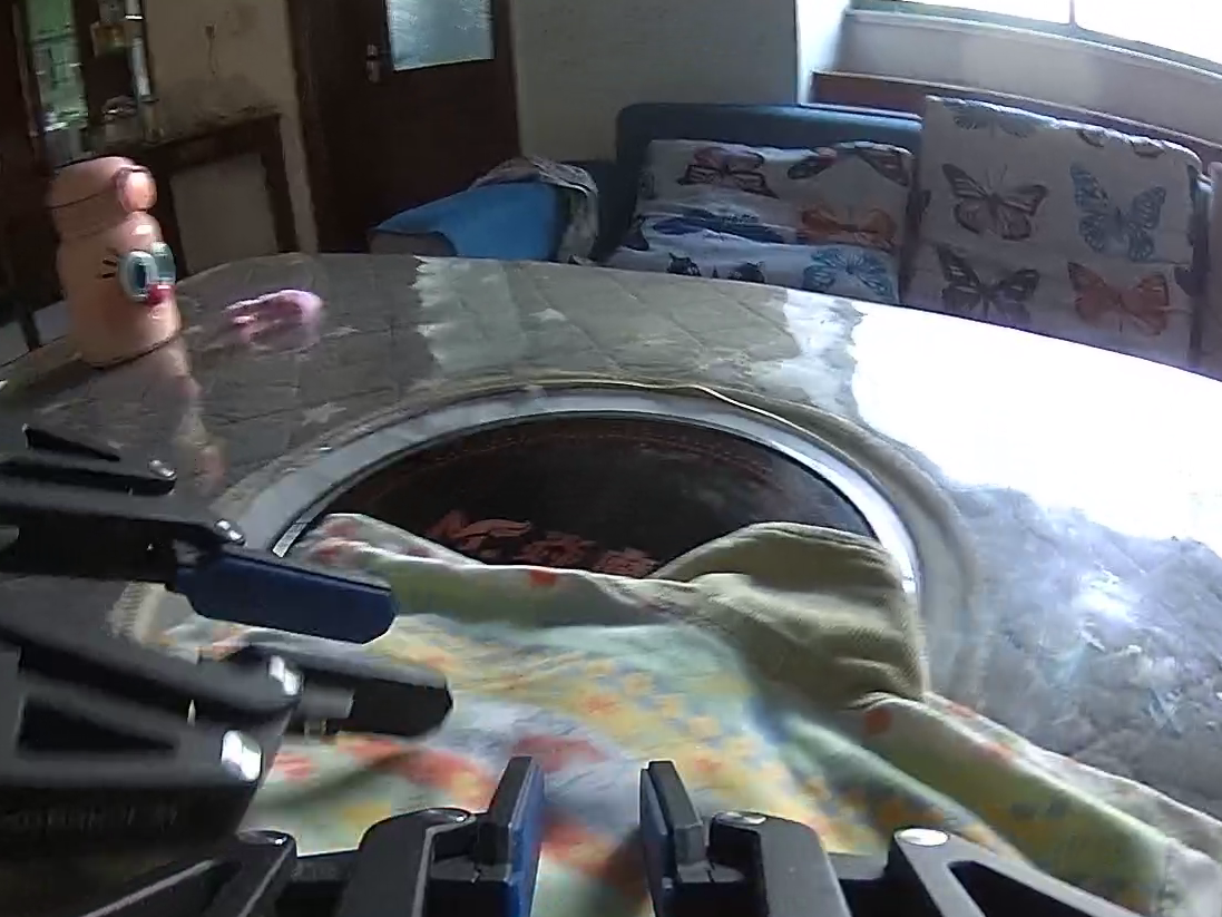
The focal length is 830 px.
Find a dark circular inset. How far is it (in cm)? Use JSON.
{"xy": [577, 489], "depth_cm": 33.8}
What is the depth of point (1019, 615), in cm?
25.0
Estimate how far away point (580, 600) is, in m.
0.234
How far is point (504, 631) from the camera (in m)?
0.235
